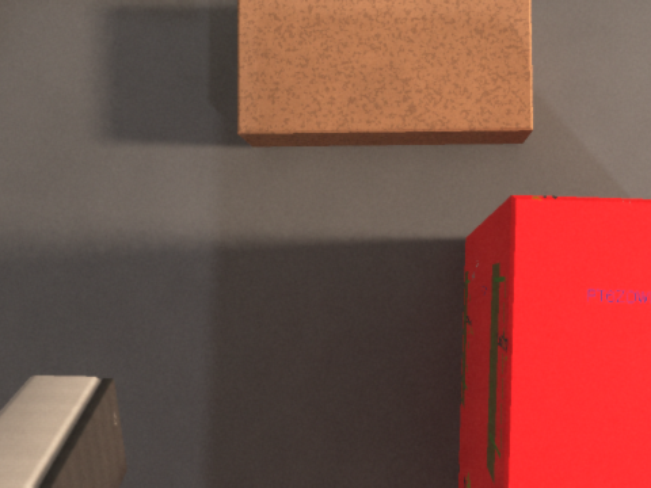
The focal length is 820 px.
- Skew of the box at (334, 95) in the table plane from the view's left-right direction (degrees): 0°
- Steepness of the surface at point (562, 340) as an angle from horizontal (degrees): 0°
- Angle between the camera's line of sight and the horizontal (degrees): 83°
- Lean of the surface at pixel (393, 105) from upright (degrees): 90°
